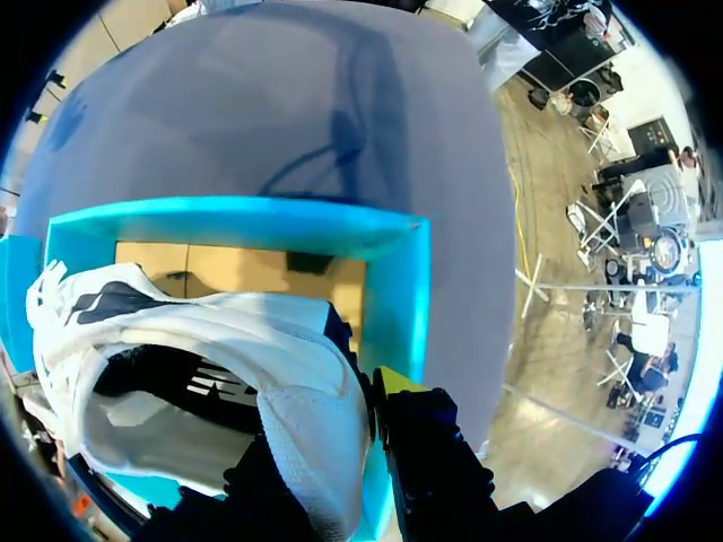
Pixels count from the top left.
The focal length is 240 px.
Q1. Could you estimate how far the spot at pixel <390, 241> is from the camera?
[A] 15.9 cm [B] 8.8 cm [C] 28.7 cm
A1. [A]

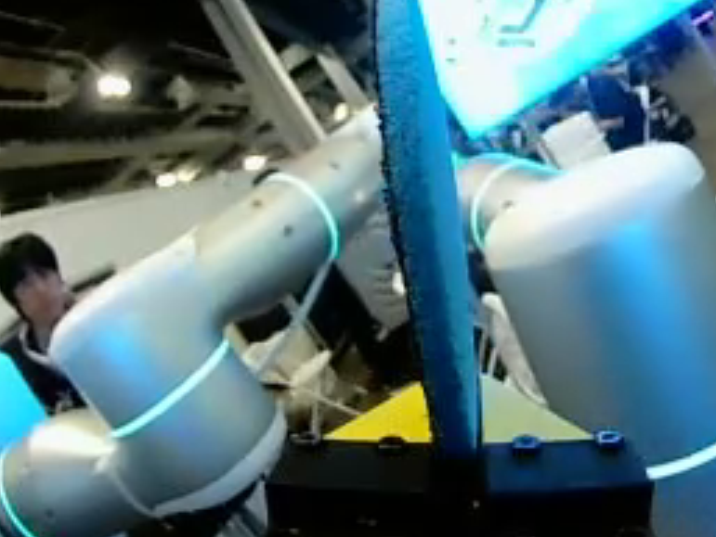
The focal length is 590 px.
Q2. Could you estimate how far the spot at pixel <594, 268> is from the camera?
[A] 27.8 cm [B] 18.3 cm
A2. [B]

